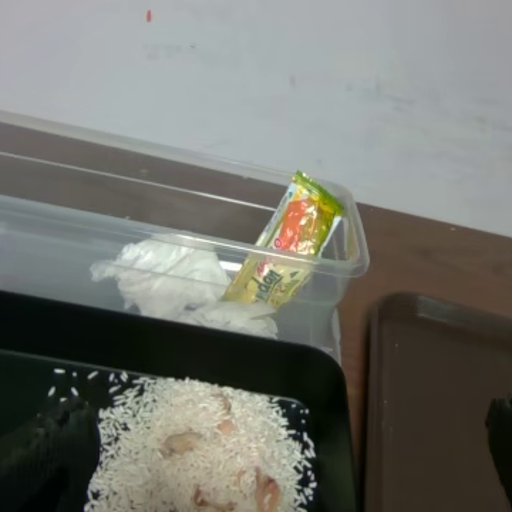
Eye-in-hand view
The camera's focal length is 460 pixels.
Q1. I'm teleoperating. How do I nudge the gripper in its own frame to get to the rice at (196,440)?
[A] left: 5.2 cm, down: 13.3 cm, forward: 11.5 cm [B] right: 5.2 cm, down: 13.3 cm, forward: 11.5 cm [C] left: 5.2 cm, up: 13.3 cm, forward: 11.5 cm [D] right: 5.2 cm, up: 13.3 cm, forward: 11.5 cm
A1. A

